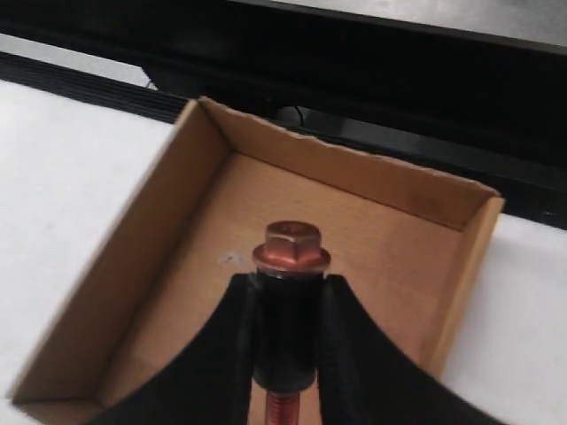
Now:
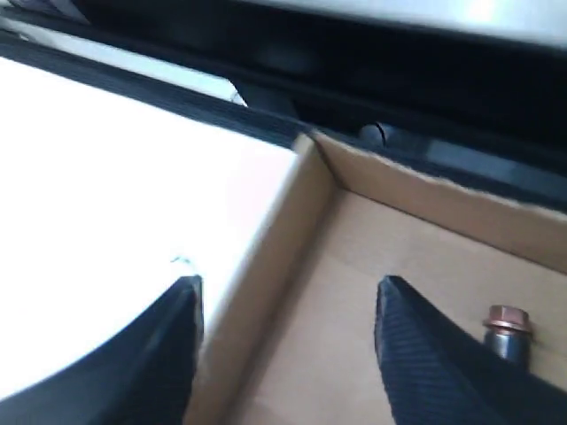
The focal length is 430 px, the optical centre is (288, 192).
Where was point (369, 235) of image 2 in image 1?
[254, 193]
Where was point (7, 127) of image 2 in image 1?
out of view
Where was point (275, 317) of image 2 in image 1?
[162, 275]
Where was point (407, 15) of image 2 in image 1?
out of view
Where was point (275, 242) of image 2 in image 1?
[155, 200]
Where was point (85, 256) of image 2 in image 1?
out of view
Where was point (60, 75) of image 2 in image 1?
out of view
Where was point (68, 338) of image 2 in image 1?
out of view
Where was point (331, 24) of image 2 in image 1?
out of view
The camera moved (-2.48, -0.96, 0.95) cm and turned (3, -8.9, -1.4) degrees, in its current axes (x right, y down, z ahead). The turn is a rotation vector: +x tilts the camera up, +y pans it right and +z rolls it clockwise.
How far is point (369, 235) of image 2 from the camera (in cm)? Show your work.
Same point in image 1: (254, 193)
Lens distortion: small
Without the rotation = (254, 193) rotated by (-3, 8.9, 1.4) degrees = (321, 216)
Parallax in x = 321 − 369 = -48 px
Pixels from centre = 321 − 288 = 33 px
Depth = (focal length × move right − pixels from centre × move ahead) / parallax = (430 × (-2.48) − 33 × 0.95) / (-48) = (-1066.4 − 31.35) / (-48) = -1097.75 / (-48) = 22.9 cm
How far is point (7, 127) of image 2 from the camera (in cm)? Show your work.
Same point in image 1: out of view, so can't triangulate
Depth ≈ 36.1 cm
